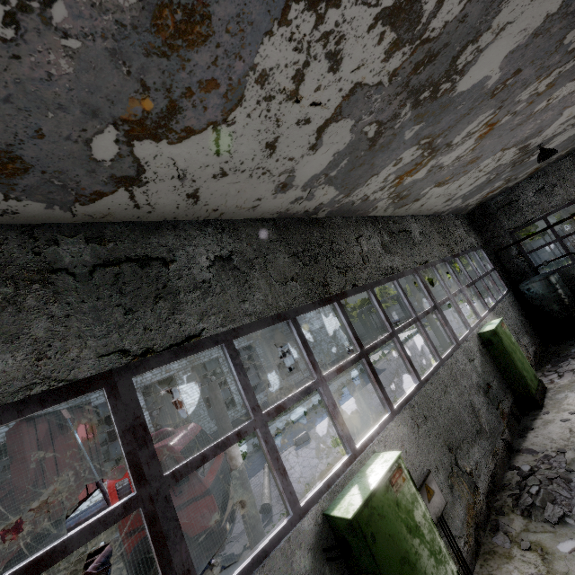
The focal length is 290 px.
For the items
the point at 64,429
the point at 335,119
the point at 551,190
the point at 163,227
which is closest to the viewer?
the point at 335,119

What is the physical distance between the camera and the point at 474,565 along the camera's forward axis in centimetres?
479

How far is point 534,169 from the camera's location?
11961mm

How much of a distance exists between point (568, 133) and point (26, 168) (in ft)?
44.6

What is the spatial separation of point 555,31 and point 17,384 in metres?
7.73

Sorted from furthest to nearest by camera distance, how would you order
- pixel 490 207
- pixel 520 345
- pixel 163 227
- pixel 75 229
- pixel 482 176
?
pixel 490 207 → pixel 520 345 → pixel 482 176 → pixel 163 227 → pixel 75 229

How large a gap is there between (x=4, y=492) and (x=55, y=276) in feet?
25.5

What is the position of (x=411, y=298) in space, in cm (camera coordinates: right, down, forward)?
(2205, 200, 5131)

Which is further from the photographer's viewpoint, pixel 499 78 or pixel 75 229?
pixel 499 78

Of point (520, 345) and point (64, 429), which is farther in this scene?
point (520, 345)

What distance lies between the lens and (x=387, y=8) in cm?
263

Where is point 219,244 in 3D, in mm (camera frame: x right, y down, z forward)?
(-1071, -674, 4539)

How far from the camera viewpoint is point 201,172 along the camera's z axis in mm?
3553

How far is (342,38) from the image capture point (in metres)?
2.71

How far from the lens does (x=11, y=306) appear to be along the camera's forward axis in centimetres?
274

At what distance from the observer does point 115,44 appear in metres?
2.01

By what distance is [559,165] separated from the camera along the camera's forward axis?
1234 cm

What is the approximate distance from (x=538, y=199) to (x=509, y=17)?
13.0 m

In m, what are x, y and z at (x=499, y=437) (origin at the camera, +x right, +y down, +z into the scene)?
(5.24, 3.69, 7.09)

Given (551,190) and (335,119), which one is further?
(551,190)

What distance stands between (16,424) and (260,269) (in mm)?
7905

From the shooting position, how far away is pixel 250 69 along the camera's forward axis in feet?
8.54

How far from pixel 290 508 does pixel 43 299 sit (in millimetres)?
3631
